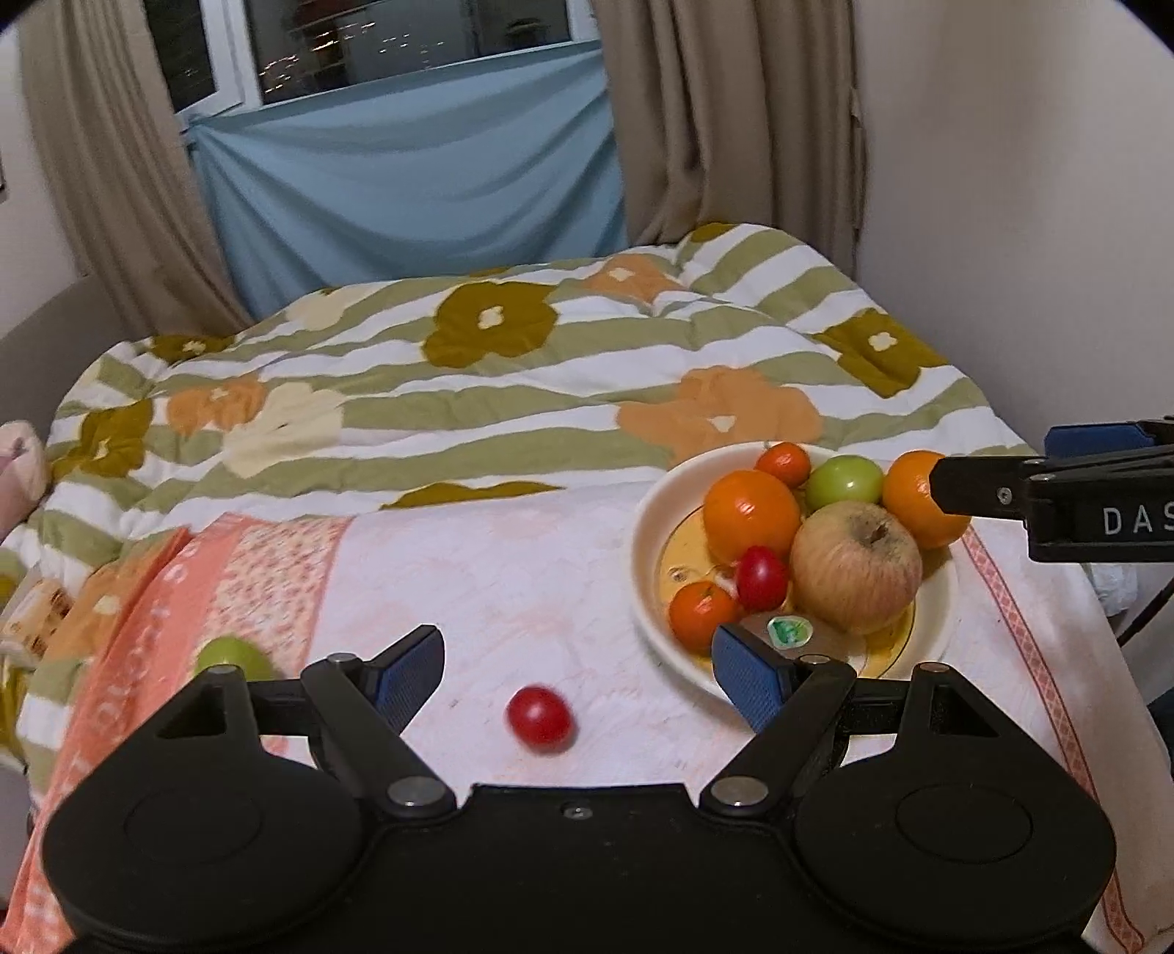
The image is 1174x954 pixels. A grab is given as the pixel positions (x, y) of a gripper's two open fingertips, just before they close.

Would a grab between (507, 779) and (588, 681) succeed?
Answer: Yes

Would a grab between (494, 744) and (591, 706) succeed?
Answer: Yes

